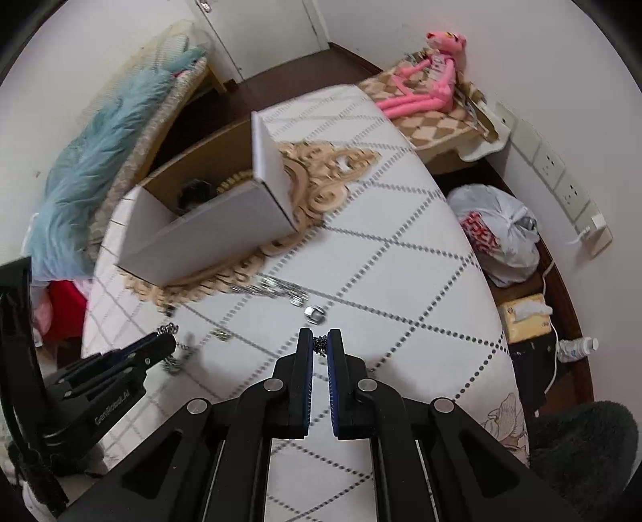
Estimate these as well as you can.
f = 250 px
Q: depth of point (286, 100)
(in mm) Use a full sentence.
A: Point (286, 100) lies at roughly 1242 millimetres from the camera.
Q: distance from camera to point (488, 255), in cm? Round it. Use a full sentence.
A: In camera coordinates, point (488, 255) has a depth of 46 centimetres.
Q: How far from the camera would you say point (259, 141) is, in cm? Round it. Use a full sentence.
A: The distance between the lens and point (259, 141) is 18 centimetres.
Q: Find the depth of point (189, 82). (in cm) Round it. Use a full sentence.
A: The estimated depth of point (189, 82) from the camera is 101 centimetres.
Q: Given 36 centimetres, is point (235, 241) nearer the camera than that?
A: Yes.
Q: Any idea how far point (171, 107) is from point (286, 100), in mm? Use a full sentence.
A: Measured point to point, point (171, 107) and point (286, 100) are 703 millimetres apart.
